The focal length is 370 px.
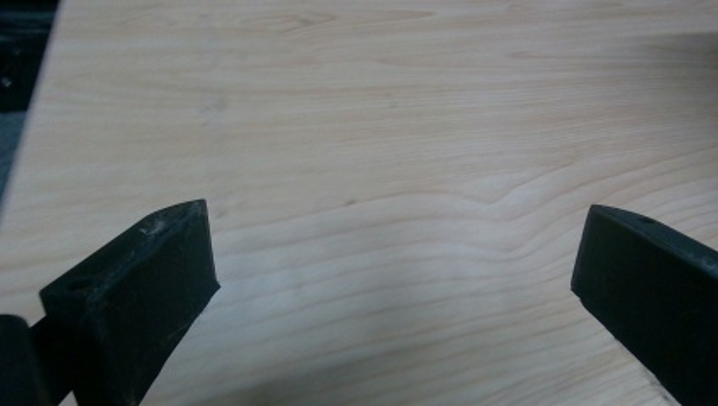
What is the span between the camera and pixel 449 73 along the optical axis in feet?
0.740

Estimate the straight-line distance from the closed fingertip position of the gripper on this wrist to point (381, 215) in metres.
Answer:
0.049

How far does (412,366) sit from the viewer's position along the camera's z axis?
0.129 m

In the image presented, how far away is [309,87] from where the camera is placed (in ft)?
0.670

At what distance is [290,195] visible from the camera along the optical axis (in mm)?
163

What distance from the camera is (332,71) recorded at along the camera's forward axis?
0.214 m

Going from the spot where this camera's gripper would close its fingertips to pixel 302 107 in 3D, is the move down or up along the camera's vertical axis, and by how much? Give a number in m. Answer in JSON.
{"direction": "up", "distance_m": 0.058}

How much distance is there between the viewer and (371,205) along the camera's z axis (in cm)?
16.4

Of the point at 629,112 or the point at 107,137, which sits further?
the point at 629,112

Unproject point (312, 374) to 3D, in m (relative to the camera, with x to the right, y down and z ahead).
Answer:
(-0.016, 0.058, 0.124)

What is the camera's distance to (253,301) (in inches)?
5.31

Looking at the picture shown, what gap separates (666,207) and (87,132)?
284 mm

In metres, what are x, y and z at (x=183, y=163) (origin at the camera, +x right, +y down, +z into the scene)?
(-0.079, -0.018, 0.166)

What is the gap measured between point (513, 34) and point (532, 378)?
0.752 feet

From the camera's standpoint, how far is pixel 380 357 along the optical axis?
5.08 inches

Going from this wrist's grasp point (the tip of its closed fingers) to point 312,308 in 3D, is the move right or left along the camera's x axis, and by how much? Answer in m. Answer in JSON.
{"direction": "left", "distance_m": 0.027}

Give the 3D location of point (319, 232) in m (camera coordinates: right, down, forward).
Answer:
(-0.017, 0.012, 0.154)

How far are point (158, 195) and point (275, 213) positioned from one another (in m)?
0.050

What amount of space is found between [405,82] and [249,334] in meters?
0.160

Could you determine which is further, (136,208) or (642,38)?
(642,38)

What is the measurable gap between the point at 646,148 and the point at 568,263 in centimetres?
10.4

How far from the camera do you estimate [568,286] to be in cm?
15.3

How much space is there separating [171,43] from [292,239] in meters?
0.149

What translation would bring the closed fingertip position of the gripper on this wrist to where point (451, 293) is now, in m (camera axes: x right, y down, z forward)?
(0.027, 0.028, 0.032)

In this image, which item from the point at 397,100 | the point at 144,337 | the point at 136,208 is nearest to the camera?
the point at 144,337

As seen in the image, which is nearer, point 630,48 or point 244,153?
point 244,153

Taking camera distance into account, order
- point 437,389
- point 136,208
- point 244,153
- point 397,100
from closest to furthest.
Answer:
point 437,389, point 136,208, point 244,153, point 397,100
